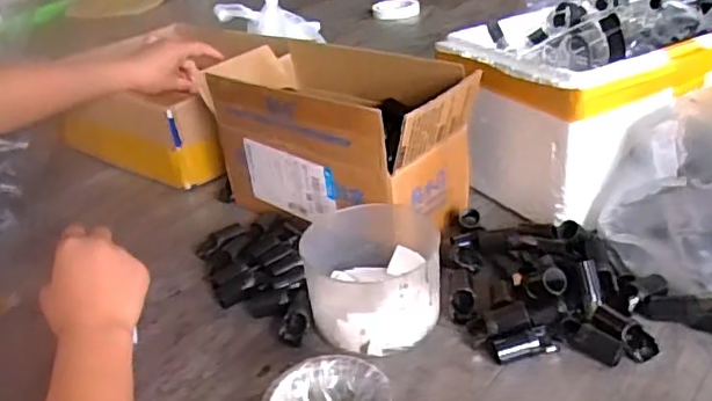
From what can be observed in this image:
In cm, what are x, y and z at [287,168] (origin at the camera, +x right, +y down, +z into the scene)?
(-7.0, -3.2, 65.8)

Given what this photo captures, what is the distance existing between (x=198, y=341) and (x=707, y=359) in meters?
0.405

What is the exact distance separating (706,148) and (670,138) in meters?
0.028

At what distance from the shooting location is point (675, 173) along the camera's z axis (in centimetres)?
52.7

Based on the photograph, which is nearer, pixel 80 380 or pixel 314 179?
pixel 80 380

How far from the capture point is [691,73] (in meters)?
0.619

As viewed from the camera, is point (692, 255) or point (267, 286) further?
point (267, 286)

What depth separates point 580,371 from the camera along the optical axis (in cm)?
49.2

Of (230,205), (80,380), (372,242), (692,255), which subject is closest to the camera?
(80,380)

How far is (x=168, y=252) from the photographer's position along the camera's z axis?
2.217ft

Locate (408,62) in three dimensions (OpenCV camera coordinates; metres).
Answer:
(0.053, -0.140, 0.656)

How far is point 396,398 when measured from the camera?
48.1cm

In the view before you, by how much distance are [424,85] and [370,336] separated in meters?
0.268

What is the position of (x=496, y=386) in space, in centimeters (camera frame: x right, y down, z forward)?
(10.5, 13.8, 48.3)

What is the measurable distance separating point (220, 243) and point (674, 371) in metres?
0.420

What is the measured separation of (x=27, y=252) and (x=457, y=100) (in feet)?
1.706

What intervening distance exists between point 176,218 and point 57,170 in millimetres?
206

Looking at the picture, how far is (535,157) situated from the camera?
62.5 centimetres

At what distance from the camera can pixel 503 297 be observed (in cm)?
54.7

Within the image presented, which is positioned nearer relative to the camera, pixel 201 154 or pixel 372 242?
pixel 372 242

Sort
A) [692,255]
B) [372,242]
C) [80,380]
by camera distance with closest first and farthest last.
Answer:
[80,380] < [692,255] < [372,242]

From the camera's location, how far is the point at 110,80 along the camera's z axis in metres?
0.841

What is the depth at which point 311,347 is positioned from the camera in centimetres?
54.2
